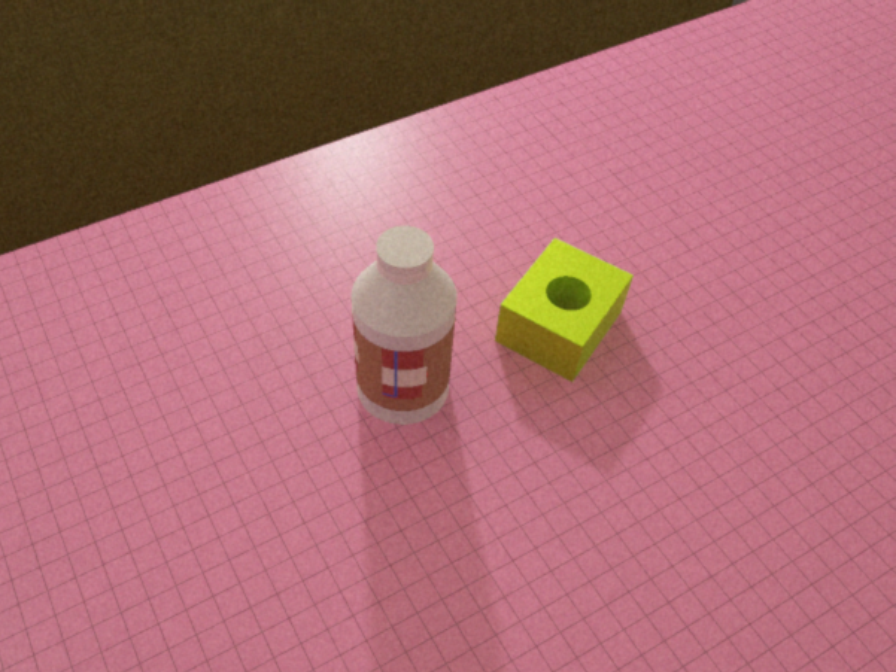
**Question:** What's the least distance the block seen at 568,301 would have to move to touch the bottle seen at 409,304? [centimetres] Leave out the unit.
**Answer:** 4.1

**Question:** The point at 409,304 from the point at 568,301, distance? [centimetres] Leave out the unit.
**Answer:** 16.1

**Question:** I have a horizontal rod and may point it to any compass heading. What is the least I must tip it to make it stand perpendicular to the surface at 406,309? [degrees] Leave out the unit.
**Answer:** 33

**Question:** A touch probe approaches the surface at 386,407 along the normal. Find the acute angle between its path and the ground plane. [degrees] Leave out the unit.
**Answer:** 1

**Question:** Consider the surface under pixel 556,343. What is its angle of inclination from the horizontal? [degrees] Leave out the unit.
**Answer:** 89

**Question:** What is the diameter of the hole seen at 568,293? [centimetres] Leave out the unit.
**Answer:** 2.9

